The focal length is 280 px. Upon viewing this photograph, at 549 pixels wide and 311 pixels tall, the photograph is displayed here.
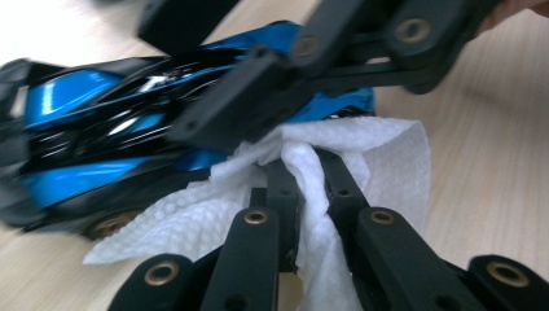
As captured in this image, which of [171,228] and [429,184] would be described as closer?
[171,228]

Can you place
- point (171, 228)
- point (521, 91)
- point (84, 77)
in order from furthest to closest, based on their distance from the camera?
point (521, 91), point (84, 77), point (171, 228)

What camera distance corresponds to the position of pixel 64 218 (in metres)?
0.080

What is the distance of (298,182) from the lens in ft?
0.264

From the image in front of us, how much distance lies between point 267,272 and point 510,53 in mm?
223

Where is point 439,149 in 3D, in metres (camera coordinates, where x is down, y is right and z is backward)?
(-0.003, 0.082, -0.139)

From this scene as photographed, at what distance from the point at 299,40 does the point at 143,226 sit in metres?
0.069

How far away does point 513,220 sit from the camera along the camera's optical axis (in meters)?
0.123

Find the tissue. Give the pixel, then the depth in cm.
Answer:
(311,195), 7.7 cm

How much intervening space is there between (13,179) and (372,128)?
0.110 metres

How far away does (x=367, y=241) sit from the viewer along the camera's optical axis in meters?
0.061

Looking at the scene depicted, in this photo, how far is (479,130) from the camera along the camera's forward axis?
0.485ft

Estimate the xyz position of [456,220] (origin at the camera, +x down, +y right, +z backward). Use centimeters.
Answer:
(2.8, 7.8, -12.0)

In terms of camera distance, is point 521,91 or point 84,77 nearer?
point 84,77

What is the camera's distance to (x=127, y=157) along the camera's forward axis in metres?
0.092

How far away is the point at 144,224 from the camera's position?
85 mm

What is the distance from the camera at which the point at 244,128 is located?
0.261ft

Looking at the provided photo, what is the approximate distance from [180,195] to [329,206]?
0.046m
